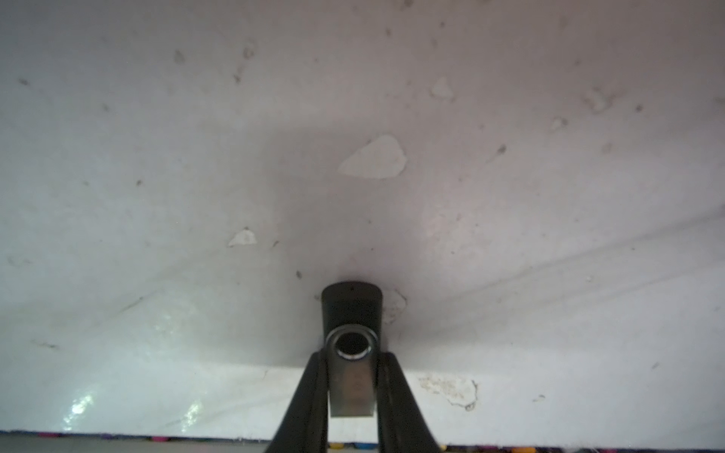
the black swivel flash drive how wide
Answer in centimeters.

1.8 cm

camera to the black swivel flash drive distance pls
A. 4.9 cm B. 8.2 cm

B.

